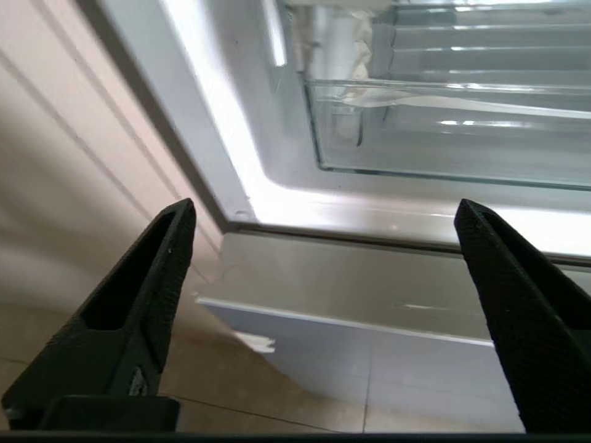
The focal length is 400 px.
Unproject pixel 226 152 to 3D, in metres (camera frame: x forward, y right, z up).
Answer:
(0.255, -0.045, 0.044)

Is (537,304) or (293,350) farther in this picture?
(293,350)

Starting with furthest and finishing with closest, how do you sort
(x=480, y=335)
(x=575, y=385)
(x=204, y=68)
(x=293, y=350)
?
(x=293, y=350)
(x=480, y=335)
(x=204, y=68)
(x=575, y=385)

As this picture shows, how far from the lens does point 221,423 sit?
101.8 centimetres

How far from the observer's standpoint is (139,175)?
0.335m

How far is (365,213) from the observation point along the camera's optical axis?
0.292 meters

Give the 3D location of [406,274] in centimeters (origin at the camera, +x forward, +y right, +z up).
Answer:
(30.2, 8.1, -3.9)

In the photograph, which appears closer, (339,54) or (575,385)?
(575,385)

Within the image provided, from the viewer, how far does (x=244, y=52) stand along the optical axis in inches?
7.65

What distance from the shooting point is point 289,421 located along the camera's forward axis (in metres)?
0.990

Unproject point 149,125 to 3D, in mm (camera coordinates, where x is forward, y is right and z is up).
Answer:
(276, -102, 67)

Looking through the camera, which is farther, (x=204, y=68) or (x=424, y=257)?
(x=424, y=257)

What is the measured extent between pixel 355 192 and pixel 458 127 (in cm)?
7.7

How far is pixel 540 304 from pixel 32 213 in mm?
519

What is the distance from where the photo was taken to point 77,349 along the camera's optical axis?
0.070 metres

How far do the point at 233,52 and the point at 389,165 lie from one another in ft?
0.422

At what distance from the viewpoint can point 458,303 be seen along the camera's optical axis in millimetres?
289

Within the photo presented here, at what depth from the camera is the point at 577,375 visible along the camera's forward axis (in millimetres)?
73

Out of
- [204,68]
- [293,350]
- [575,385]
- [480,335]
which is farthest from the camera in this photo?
[293,350]

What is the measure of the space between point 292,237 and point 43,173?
23.7 cm

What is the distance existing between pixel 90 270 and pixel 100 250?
120mm

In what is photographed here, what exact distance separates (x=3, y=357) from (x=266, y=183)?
124.7cm

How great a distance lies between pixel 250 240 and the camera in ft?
1.060
